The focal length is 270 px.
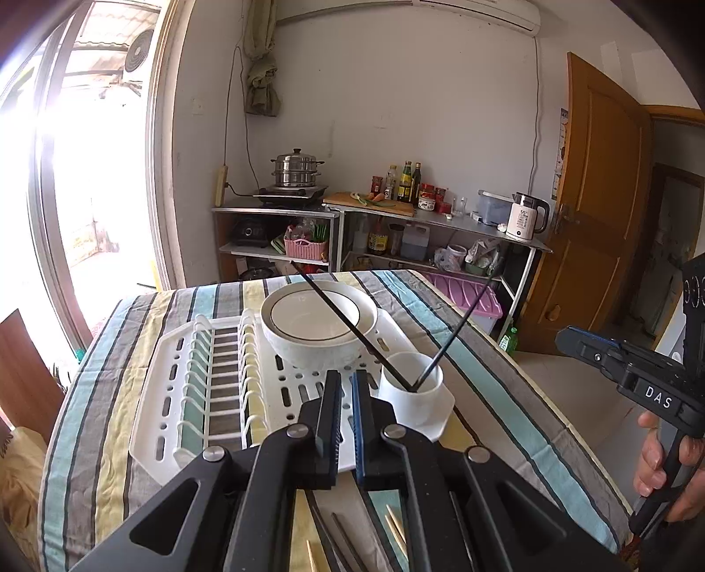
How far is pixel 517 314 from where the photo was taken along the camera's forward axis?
1.411 meters

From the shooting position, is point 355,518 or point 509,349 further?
point 509,349

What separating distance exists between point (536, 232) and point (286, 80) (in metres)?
1.751

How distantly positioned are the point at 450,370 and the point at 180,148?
1.396 m

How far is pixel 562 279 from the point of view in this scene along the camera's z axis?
1.237 metres

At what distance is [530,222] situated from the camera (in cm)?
106.7

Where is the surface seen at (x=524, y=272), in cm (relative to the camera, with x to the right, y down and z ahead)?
(92.5, -18.8, 120.7)

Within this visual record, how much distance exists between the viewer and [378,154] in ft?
4.800

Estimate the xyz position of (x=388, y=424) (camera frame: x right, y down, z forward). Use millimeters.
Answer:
(13, 39, 85)

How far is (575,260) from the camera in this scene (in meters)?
1.158

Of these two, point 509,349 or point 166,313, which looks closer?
point 166,313

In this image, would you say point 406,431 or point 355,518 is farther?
point 355,518

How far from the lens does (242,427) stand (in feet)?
0.873

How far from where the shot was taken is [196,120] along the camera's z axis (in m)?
0.945

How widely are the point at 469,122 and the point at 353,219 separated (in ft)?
3.189

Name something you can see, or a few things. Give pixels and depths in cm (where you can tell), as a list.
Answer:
- white dish rack (198, 374): 31.9 cm
- striped table (491, 371): 38.7 cm
- white cup (411, 377): 30.0 cm
- wooden chair (22, 374)
- wooden door (595, 198)

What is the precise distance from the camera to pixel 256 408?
0.288 metres

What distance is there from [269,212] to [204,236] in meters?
0.412
